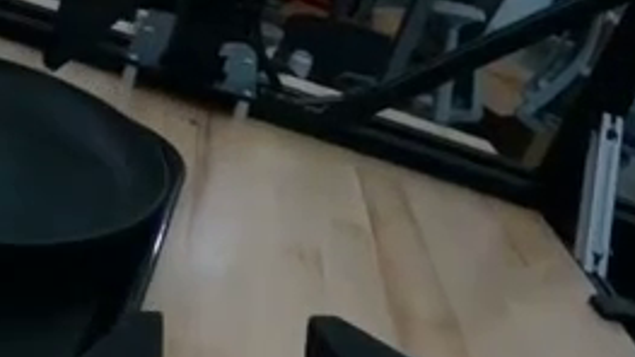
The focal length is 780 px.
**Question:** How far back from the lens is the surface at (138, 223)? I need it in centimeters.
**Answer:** approximately 42.2 cm

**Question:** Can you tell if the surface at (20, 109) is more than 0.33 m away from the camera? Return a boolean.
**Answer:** true

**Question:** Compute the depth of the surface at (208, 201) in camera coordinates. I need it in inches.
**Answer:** approximately 21.6 in

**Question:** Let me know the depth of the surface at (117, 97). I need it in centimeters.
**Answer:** approximately 66.3 cm

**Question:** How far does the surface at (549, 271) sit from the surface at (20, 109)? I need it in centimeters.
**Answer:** approximately 43.9 cm

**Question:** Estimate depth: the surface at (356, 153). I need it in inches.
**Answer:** approximately 30.0 in

